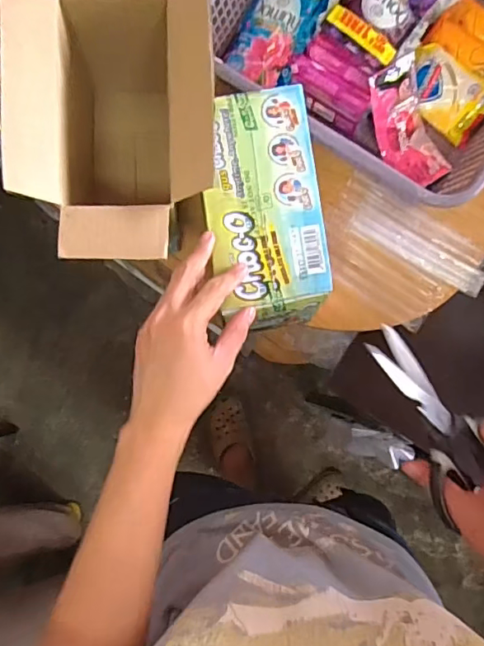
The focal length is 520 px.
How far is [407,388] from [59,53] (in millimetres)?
431

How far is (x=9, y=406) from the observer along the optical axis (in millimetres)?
1322

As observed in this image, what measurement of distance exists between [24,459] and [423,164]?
44.92 inches

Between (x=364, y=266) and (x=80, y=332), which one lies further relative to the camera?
(x=80, y=332)

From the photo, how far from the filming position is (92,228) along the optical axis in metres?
0.46

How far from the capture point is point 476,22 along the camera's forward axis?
612 millimetres

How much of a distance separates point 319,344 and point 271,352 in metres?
0.40

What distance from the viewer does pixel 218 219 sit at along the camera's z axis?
47.5 centimetres

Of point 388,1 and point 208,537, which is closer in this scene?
point 208,537

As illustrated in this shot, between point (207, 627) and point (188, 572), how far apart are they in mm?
138

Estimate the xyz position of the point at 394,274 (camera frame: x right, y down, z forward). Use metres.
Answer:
(0.174, -0.053, 0.609)

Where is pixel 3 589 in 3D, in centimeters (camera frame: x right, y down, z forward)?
(-40.8, 45.5, 82.1)

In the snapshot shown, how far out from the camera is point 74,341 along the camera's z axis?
133.4 centimetres

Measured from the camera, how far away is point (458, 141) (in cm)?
62.6

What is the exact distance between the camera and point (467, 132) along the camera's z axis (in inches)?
24.80

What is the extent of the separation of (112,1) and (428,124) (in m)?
0.36

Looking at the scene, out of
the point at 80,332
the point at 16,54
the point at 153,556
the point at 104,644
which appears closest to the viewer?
the point at 104,644

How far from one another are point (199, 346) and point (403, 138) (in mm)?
385

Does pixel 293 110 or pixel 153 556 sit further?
pixel 293 110

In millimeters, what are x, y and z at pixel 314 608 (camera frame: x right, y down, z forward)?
(55, 217, 372)

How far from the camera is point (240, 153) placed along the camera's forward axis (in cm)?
48.5

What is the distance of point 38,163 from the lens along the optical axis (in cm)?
46.5

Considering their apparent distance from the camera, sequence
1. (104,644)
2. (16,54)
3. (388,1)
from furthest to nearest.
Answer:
(388,1), (16,54), (104,644)
